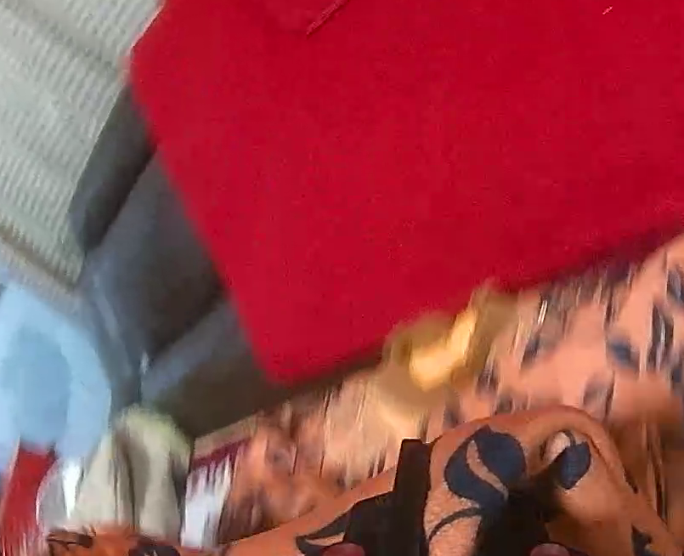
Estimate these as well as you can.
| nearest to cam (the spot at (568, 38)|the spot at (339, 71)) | the spot at (568, 38) |
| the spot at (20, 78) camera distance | 34 inches |
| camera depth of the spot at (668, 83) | 11 inches |
